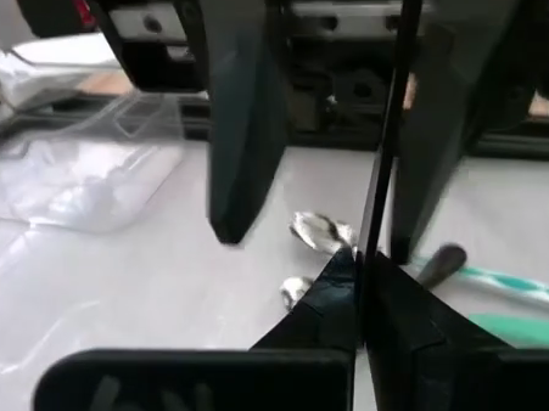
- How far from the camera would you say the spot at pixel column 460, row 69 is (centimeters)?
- 7.7 cm
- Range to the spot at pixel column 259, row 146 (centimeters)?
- 9.1 cm
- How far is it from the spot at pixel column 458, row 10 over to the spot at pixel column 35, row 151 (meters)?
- 0.503 m
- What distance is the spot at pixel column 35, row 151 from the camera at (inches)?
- 18.8 in
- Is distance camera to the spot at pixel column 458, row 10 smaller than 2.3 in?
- No
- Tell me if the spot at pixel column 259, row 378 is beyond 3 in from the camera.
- No
